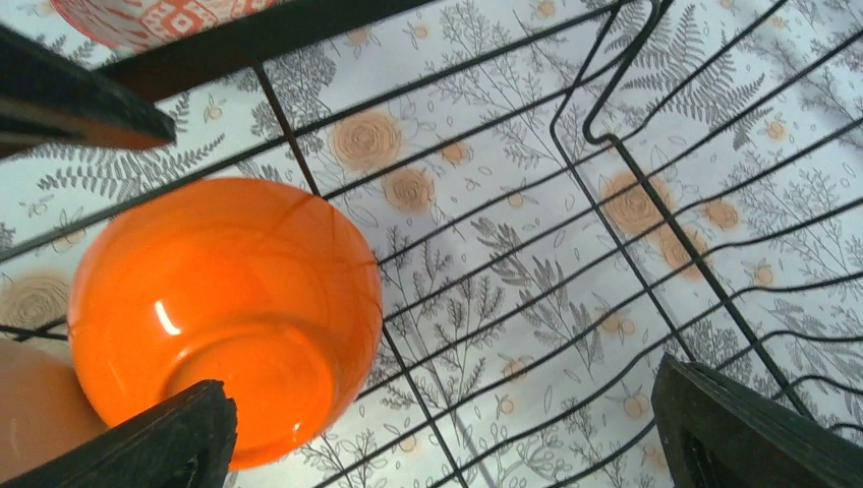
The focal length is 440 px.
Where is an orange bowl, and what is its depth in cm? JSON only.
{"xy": [224, 315], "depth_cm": 12.6}
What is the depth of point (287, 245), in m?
0.146
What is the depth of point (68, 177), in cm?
24.2
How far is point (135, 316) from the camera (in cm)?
12.8
